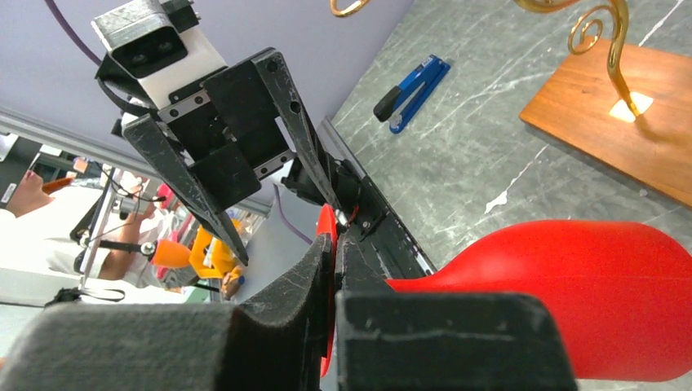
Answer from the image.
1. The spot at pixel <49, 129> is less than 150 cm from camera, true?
Yes
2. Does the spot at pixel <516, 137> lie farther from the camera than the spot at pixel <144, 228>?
No
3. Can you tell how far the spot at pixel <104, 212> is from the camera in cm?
Estimated at 93.6 cm.
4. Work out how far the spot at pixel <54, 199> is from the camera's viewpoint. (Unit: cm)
Close to 148.0 cm.
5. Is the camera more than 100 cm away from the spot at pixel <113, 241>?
Yes
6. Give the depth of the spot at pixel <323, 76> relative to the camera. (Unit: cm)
Approximately 82.7 cm.
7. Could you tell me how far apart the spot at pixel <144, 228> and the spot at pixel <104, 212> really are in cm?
Estimated: 36.6 cm.
